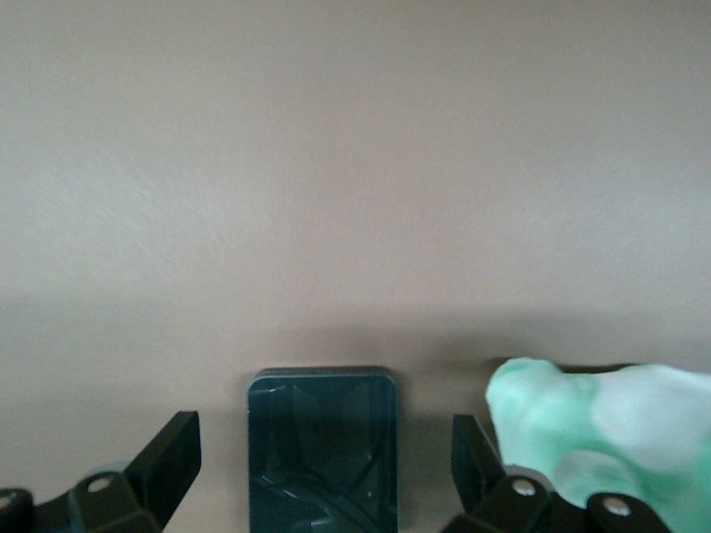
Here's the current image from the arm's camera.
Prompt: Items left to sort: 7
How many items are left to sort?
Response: There are 7 items left to sort.

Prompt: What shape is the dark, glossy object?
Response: It is a rectangle with rounded corners.

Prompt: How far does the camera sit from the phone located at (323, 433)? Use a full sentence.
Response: The phone located at (323, 433) appears at a camera distance of 20.6 cm.

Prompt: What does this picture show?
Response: A dark, glossy, flat object lies on a plain pale surface between two black gripper fingers, with a soft green and white item at the right.

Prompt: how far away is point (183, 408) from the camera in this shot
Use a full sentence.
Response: Along the camera's viewing axis, point (183, 408) is 21.4 cm out.

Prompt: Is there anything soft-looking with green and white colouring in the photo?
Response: Yes, there is a soft-looking green and white item.

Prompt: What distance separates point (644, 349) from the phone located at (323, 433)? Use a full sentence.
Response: The vector from point (644, 349) to the phone located at (323, 433) has a length of 17.3 cm.

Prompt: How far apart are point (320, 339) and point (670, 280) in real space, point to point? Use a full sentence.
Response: The segment joining point (320, 339) and point (670, 280) has a length of 18.7 cm.

